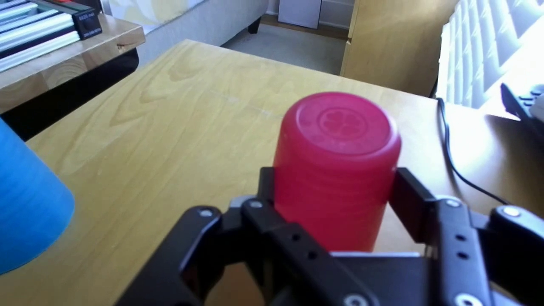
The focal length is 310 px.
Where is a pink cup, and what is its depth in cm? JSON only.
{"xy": [338, 170], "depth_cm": 12.8}
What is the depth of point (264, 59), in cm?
38.2
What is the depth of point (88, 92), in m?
0.486
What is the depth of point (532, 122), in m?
0.275
